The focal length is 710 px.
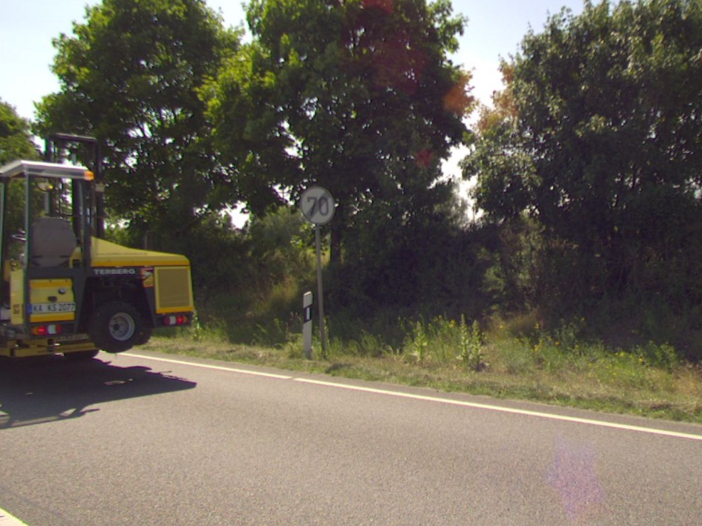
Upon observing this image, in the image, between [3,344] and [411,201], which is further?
[411,201]

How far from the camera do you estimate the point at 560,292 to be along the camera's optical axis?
42.5ft

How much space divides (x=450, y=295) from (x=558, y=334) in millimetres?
3877

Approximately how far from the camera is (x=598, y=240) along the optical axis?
12.6m

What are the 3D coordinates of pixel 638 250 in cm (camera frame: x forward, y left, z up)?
(1224, -518, 22)

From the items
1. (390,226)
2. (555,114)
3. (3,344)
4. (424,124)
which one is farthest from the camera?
(424,124)

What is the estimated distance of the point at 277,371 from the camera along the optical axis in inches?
412

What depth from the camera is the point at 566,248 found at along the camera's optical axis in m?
14.8

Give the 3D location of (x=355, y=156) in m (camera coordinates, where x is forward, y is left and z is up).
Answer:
(16.53, -0.16, 2.38)

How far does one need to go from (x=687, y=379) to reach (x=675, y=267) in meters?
3.66

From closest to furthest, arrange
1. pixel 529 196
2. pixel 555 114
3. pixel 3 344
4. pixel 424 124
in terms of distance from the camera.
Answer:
pixel 3 344 → pixel 555 114 → pixel 529 196 → pixel 424 124

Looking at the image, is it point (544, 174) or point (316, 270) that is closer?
point (544, 174)

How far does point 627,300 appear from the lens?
1257cm

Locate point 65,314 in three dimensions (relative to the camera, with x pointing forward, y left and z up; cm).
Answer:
(803, 299, -52)

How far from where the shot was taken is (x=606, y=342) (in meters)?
11.3

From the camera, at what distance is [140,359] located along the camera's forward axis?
904cm

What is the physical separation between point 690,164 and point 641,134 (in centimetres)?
142

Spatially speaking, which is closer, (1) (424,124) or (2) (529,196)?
(2) (529,196)

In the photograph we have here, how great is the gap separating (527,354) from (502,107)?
6114 millimetres

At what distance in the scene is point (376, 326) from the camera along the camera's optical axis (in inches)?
572

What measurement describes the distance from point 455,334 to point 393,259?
3812 millimetres

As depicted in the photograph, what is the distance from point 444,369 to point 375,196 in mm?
7515

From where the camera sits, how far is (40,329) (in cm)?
863
